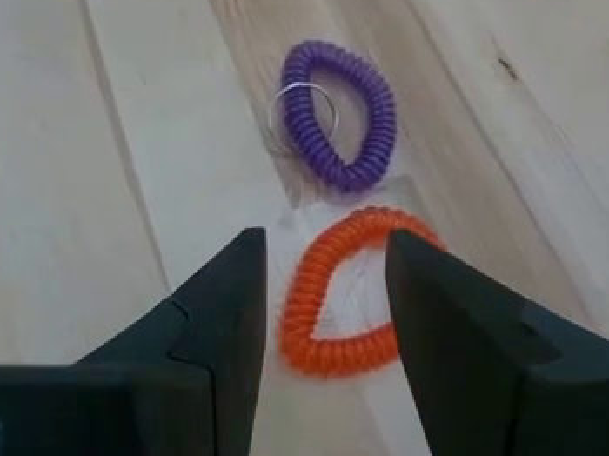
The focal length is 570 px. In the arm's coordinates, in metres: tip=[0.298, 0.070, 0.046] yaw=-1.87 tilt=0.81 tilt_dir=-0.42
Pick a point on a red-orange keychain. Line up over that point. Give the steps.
Red-orange keychain: pixel (343, 291)
Going straight down, the gripper lands at: (285, 301)
Error right in the image ≈ 0.017 m
Error up in the image ≈ 0.004 m
Image right, in the arm's axes = (cos(yaw), sin(yaw)) = (cos(-1.87), sin(-1.87)) = (-0.295, -0.956)
Image up, in the arm's axes = (-sin(yaw), cos(yaw)) = (0.956, -0.295)
Move = error right × image right + error up × image up = 0.017 × (-0.295, -0.956) + 0.004 × (0.956, -0.295) = (-0.001, -0.017) m
Target = tip + move = (0.298, 0.070) + (-0.001, -0.017) = (0.297, 0.053) m
Distance to move = √((-0.001)² + (-0.017)²) = 0.017 m
Lined up to begin with (within 0.02 m)? 0.017 < 0.02, so yes
